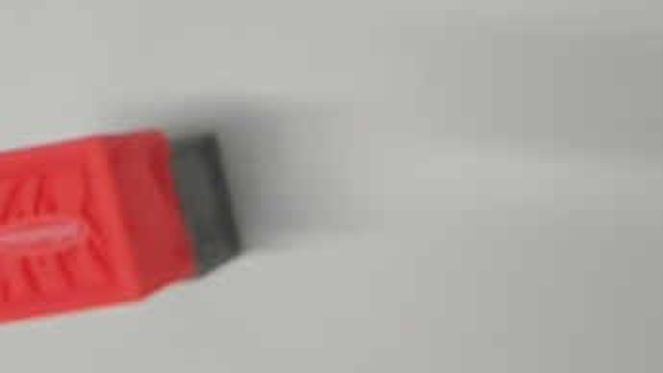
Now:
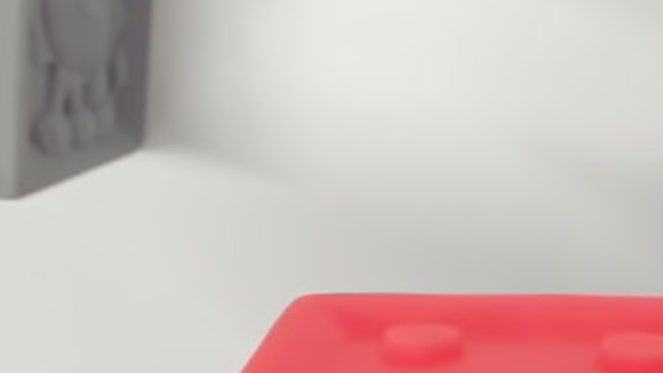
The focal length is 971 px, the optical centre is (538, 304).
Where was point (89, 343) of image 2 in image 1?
[241, 358]
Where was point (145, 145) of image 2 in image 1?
[240, 252]
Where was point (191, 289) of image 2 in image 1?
[281, 315]
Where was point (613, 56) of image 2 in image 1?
[442, 139]
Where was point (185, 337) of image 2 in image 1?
[285, 340]
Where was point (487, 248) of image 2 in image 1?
[414, 249]
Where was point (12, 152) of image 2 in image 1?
[191, 260]
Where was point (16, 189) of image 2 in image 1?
[196, 274]
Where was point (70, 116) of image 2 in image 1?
[207, 242]
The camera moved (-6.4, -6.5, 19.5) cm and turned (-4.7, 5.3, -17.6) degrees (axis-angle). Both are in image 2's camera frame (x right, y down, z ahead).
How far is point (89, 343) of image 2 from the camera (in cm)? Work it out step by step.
In image 1: (241, 358)
Lens distortion: small
Without the rotation = (241, 358) rotated by (4.7, -5.3, 17.6) degrees = (150, 170)
Disparity in y = 170 - 343 = -173 px
Pixels from centre = 170 - 304 = -134 px
Depth = (focal length · move down - pixels from centre · move ahead) / disparity = (971 · (-6.5) - (-134) · 19.5) / (-173) = (-6311.5 - (-2613)) / (-173) = -3698.5 / (-173) = 21.4 cm
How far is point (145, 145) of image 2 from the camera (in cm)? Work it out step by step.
In image 1: (240, 252)
Lens distortion: small
Without the rotation = (240, 252) rotated by (4.7, -5.3, 17.6) degrees = (180, 64)
Disparity in y = 64 - 145 = -81 px
Pixels from centre = 64 - 304 = -240 px
Depth = (focal length · move down - pixels from centre · move ahead) / disparity = (971 · (-6.5) - (-240) · 19.5) / (-81) = (-6311.5 - (-4680)) / (-81) = -1631.5 / (-81) = 20.1 cm
